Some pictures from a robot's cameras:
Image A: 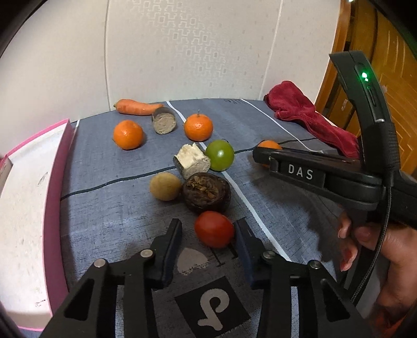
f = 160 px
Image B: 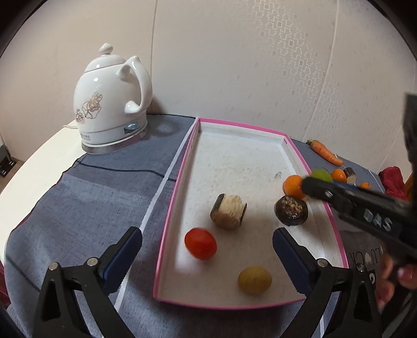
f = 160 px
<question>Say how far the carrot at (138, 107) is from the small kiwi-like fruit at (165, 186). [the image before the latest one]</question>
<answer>~19.6 cm</answer>
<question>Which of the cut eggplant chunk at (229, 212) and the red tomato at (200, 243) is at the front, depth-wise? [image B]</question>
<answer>The red tomato</answer>
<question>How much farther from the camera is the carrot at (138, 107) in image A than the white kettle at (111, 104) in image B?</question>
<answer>4.7 cm</answer>
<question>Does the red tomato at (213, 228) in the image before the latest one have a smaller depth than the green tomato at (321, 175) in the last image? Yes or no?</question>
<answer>Yes</answer>
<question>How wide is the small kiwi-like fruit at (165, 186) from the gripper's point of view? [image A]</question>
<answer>~3.0 cm</answer>
